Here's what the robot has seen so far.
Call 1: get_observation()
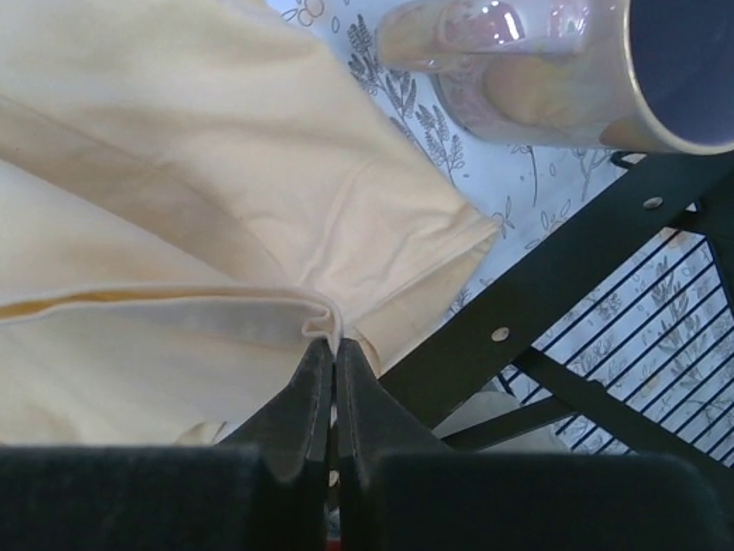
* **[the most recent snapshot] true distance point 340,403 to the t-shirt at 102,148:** 6.6 inches.
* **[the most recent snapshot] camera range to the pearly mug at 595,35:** 6.5 inches.
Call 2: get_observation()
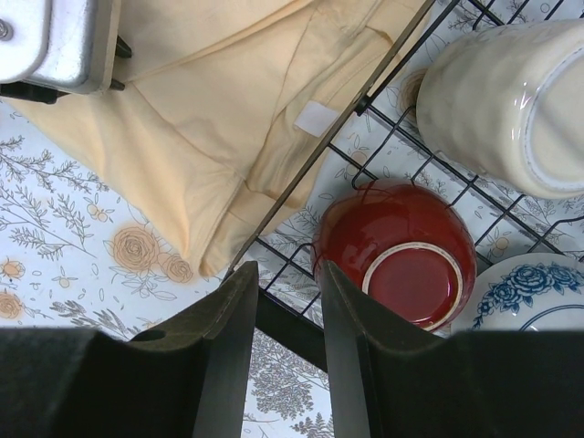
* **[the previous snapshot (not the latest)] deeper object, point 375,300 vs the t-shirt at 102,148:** Point 375,300.
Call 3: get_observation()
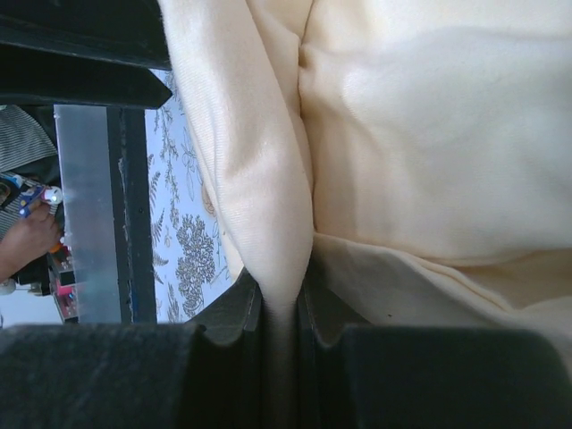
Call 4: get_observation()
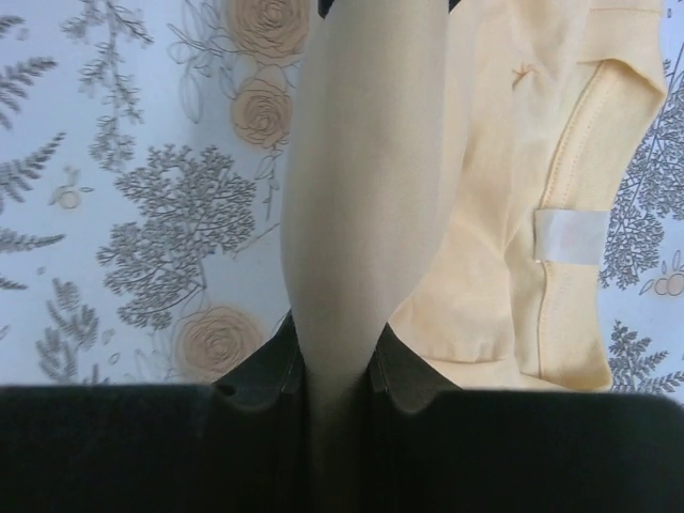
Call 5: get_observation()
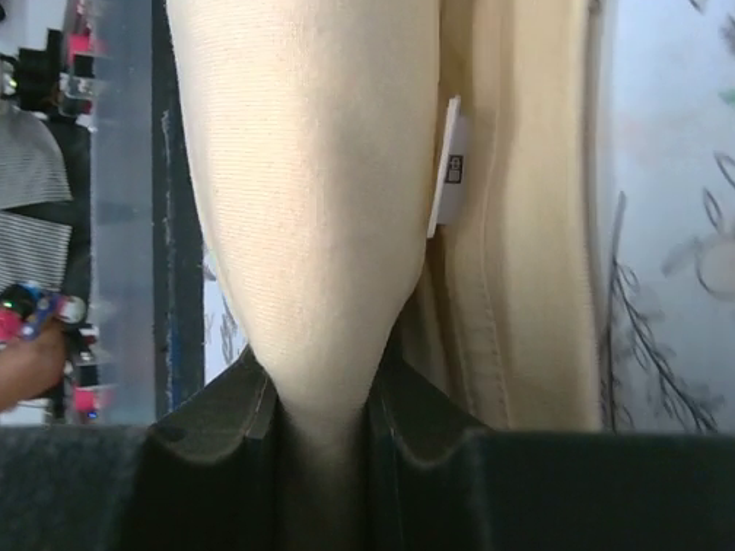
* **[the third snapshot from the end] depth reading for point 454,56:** 3.5 inches.
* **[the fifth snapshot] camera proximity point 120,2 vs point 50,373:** Point 120,2.
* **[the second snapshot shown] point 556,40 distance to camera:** 6.0 inches.
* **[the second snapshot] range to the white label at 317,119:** 10.3 inches.
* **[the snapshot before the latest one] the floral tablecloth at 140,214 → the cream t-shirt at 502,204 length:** 6.3 inches.
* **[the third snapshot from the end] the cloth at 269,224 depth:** 3.9 inches.
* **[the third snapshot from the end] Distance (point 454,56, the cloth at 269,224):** 2.6 inches.
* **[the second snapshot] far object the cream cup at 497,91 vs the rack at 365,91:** The rack.
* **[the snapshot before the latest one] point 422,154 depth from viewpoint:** 4.1 inches.
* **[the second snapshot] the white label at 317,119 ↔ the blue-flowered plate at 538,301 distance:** 7.7 inches.
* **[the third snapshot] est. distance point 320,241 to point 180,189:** 6.2 inches.
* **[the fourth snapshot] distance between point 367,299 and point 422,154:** 1.5 inches.
